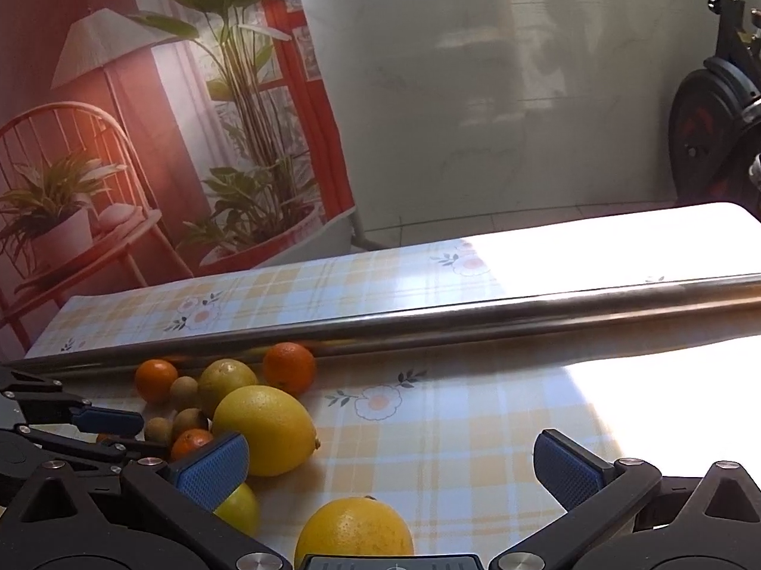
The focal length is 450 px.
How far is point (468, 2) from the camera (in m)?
0.97
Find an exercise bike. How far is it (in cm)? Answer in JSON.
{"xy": [731, 137], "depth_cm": 71.4}
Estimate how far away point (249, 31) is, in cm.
80.2
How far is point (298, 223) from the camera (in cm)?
109.6
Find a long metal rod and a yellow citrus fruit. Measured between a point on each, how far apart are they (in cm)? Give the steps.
Long metal rod: pixel (512, 317), depth ≈ 29.4 cm
Yellow citrus fruit: pixel (224, 376), depth ≈ 28.0 cm
Difference in the image plane ≈ 19.6 cm
Depth difference = 29.4 - 28.0 = 1.4 cm
Total distance = sqrt(difference in the image plane^2 + depth difference^2) = sqrt(19.6^2 + 1.4^2) = 19.6 cm
